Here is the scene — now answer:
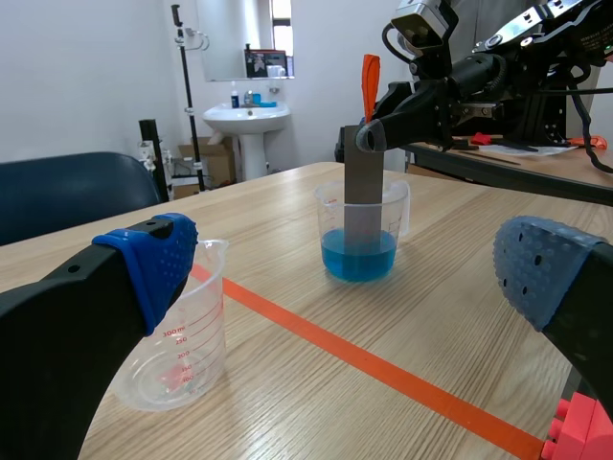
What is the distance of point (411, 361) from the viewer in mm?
274

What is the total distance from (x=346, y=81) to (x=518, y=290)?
86.76 inches

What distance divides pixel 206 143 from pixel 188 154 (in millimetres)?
151

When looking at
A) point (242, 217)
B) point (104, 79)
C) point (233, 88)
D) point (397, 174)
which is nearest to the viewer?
point (242, 217)

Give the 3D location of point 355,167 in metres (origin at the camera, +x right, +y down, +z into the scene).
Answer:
(0.044, -0.067, 0.363)

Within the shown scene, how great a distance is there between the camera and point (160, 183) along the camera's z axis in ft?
6.569

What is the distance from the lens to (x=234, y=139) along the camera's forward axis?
2.586 metres

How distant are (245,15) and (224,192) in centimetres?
256.3

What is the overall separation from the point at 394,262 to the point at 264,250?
0.154 meters

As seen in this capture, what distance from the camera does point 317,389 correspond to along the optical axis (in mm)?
251

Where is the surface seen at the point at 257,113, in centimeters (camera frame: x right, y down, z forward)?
(-34.5, -80.9, 246.8)

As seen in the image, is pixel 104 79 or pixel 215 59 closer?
pixel 104 79

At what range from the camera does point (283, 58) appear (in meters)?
2.854

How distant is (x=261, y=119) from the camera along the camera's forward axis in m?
2.356

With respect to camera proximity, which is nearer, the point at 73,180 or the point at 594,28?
the point at 594,28

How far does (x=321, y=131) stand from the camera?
2340 mm

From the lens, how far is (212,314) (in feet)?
0.736

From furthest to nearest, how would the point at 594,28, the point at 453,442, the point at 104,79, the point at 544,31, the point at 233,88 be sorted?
1. the point at 233,88
2. the point at 104,79
3. the point at 544,31
4. the point at 594,28
5. the point at 453,442

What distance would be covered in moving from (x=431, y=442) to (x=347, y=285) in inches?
7.21

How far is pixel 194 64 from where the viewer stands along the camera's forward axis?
2522mm

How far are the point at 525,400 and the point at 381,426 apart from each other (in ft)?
0.321

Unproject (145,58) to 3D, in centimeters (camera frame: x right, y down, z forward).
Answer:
(-100.7, -108.8, 228.1)

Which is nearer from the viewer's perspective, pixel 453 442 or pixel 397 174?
pixel 453 442
